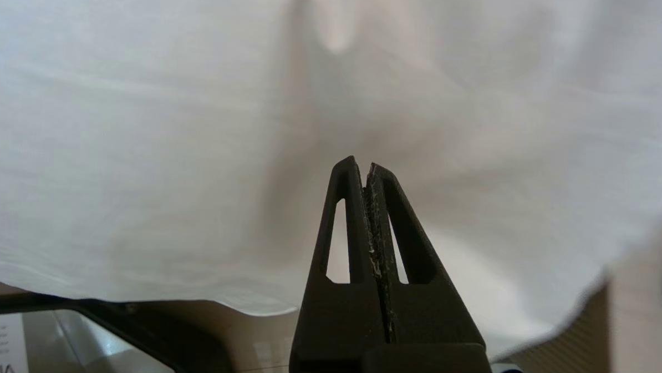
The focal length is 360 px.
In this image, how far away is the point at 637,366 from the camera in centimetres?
22.7

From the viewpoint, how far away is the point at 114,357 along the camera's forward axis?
0.475 metres

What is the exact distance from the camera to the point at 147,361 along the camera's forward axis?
475 millimetres

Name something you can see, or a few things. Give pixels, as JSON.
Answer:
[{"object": "white label", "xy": [3, 350]}]

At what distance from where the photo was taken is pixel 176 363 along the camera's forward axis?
485 mm

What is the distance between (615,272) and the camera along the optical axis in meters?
0.225

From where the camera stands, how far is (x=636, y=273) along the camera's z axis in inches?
8.77

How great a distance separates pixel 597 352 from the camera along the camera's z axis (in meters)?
0.239
